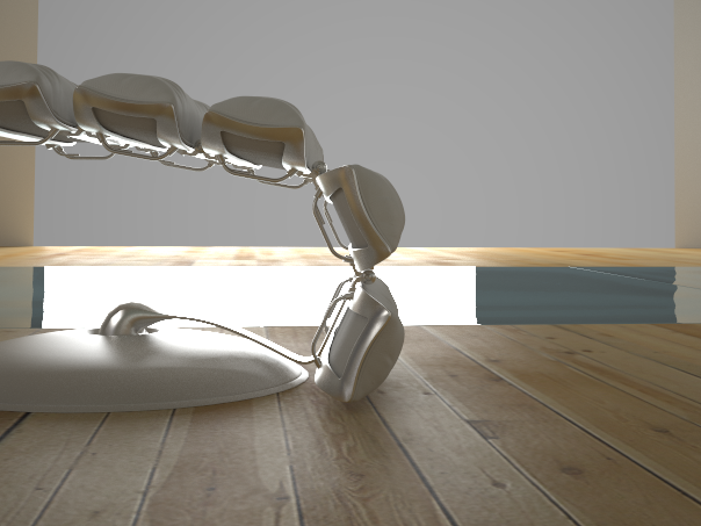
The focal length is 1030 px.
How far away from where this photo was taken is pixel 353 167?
4.07 ft

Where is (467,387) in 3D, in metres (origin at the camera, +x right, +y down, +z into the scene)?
(0.16, 0.17, 1.45)

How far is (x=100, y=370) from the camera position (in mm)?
1329

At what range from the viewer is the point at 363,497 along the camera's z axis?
0.90 metres

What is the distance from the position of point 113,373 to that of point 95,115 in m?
0.32

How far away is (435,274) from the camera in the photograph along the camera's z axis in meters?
4.08

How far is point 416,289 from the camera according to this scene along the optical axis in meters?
3.27

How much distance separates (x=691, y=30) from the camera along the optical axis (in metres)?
7.44

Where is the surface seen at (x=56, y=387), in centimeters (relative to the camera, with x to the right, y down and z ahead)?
(-36, 15, 130)

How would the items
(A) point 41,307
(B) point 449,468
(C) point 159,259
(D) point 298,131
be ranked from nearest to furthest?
(B) point 449,468 < (D) point 298,131 < (A) point 41,307 < (C) point 159,259

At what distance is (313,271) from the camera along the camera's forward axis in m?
4.28

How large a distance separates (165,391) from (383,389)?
301 mm

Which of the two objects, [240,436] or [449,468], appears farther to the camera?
[240,436]

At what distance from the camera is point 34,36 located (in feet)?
23.0

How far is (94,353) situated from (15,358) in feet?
0.34

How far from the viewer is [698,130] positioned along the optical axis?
24.5ft

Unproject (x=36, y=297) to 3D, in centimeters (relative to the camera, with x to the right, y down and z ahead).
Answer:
(-87, 9, 290)

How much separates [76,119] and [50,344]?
0.34 metres

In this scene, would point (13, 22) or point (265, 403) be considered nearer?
point (265, 403)

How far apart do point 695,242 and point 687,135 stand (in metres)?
0.79

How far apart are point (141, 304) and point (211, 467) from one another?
56 centimetres

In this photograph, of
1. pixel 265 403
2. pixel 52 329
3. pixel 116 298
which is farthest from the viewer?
pixel 116 298

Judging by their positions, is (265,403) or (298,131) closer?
(298,131)
